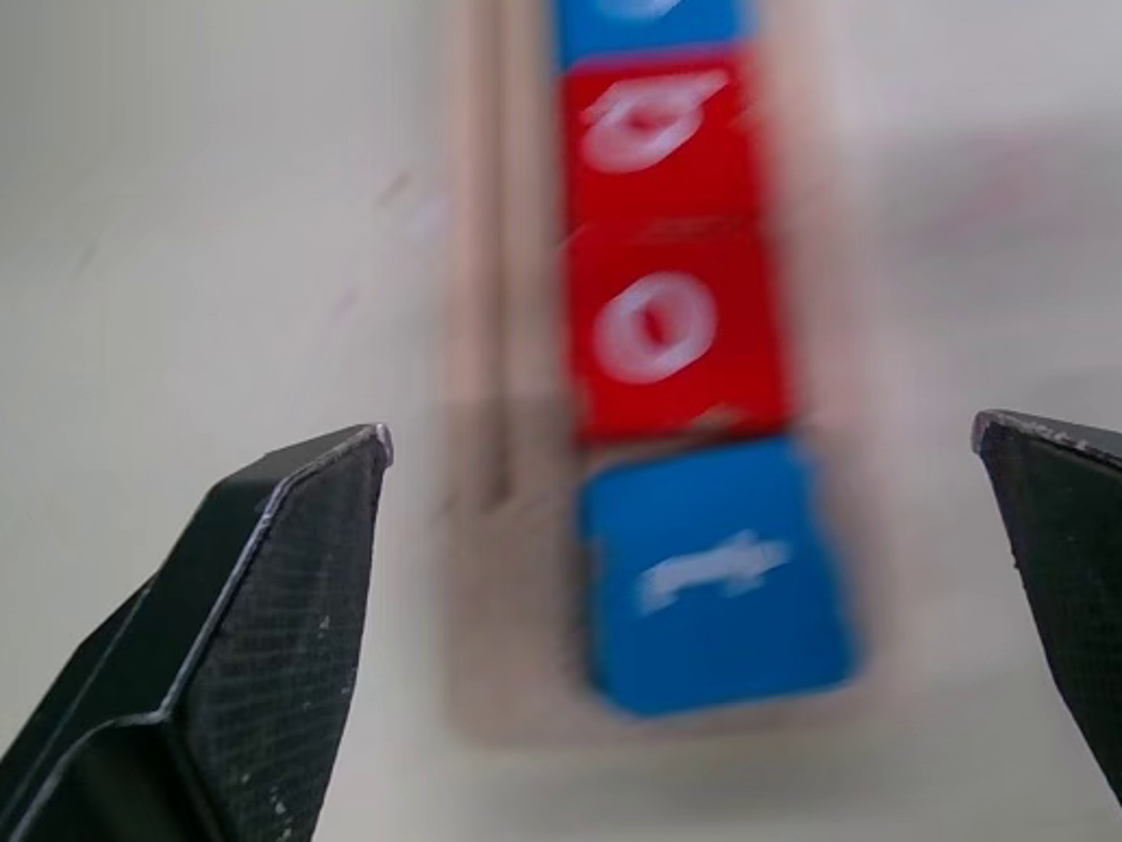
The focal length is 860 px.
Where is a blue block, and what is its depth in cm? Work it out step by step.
Location: (718, 597)
Endpoints: (688, 454), (734, 700)
Apparent size = √((734 − 688)² + (700 − 454)²) = 250 px
Real size ≈ 3.0 cm
Distance = focal length × real size ÷ apparent size = 860 × 3.0 ÷ 250 = 10.3 cm
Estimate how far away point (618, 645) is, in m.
0.103
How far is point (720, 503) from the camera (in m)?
0.107
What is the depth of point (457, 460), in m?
0.117
